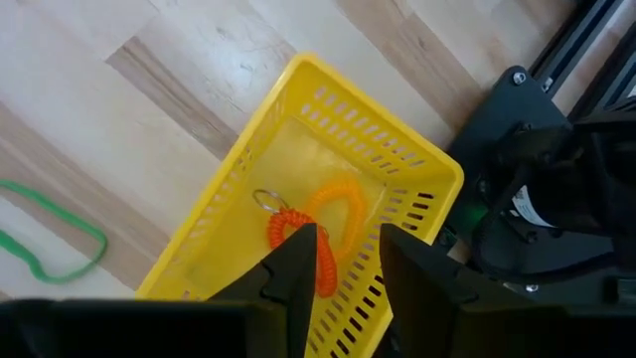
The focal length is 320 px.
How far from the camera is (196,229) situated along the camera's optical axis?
15.4 cm

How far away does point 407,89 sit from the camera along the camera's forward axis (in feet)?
0.775

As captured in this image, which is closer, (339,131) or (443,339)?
(443,339)

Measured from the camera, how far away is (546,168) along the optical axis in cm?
17.8

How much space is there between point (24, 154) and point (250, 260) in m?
0.139

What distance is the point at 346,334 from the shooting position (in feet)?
0.611

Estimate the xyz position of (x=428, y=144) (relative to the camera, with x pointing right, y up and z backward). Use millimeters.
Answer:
(60, 19, -173)

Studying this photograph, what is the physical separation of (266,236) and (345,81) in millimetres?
107

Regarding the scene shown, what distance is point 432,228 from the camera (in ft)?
0.577

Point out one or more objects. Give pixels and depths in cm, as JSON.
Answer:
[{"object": "orange coil", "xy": [326, 263], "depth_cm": 19.8}, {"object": "yellow tray", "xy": [431, 170], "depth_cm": 18.8}]

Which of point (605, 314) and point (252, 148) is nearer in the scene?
point (605, 314)

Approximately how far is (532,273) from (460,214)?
0.059 meters

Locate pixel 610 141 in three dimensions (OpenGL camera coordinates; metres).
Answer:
(0.137, 0.018, -0.150)

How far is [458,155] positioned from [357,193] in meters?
0.074

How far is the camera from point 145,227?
0.191 metres

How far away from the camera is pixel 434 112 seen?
242mm

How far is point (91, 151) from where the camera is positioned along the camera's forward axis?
0.604 feet

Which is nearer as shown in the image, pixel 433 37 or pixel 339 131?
pixel 339 131
